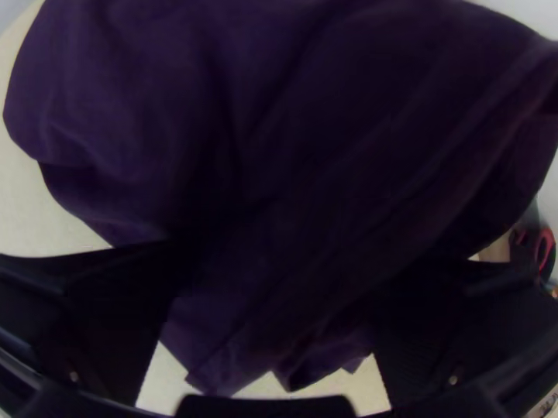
Depth comparison between point (342, 375) and point (166, 222): which is farther? -> Point (342, 375).
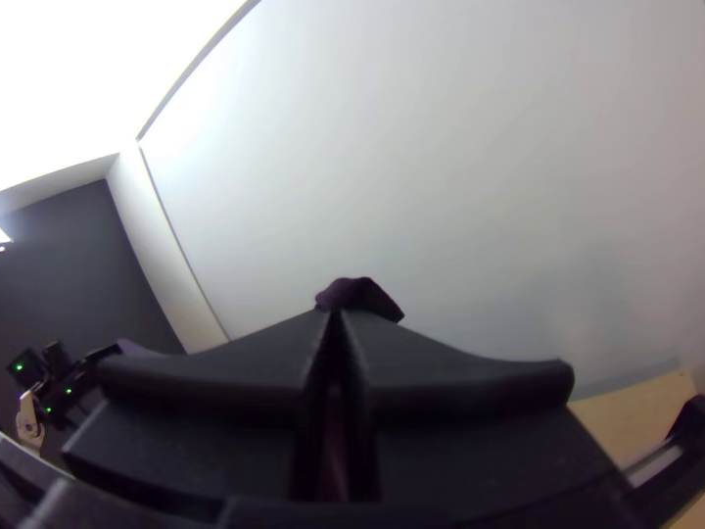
Depth comparison between point (66, 337) and point (160, 331): which is farther? -> Point (160, 331).
